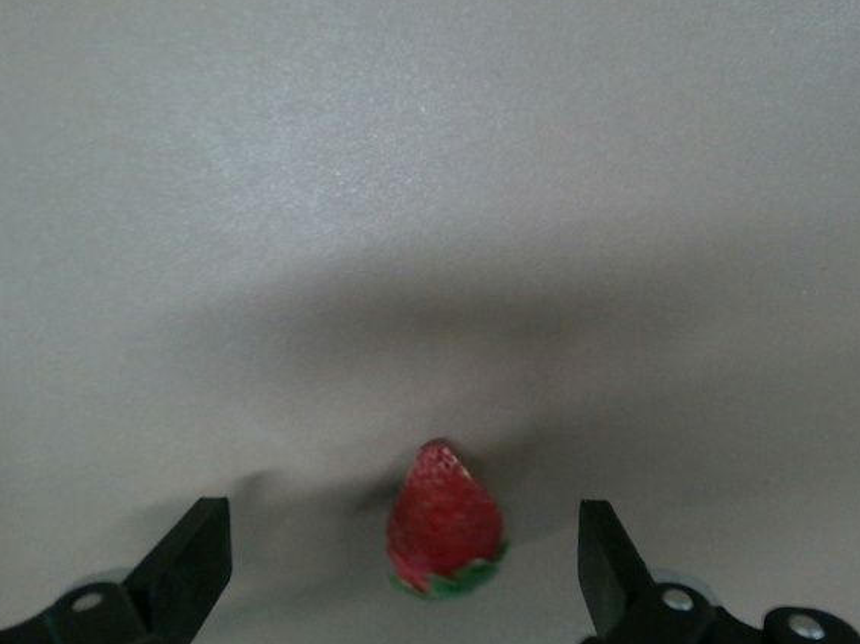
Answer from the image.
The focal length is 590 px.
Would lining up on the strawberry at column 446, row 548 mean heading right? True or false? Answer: true
